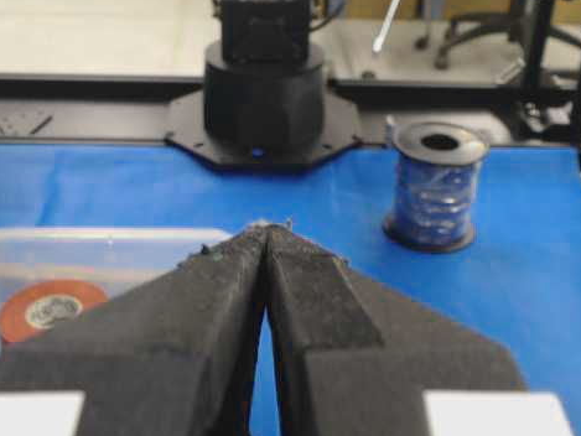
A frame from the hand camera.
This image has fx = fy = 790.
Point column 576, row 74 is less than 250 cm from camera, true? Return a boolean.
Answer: True
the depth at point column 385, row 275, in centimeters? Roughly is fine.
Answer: ~62 cm
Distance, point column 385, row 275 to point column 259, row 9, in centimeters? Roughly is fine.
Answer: ~27 cm
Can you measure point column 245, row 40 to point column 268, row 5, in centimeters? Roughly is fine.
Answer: ~4 cm
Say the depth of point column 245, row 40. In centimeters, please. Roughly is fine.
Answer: ~73 cm
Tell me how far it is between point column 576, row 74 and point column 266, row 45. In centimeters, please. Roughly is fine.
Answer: ~46 cm
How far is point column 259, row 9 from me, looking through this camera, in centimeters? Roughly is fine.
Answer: ~71 cm
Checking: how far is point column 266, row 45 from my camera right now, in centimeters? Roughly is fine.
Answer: ~74 cm
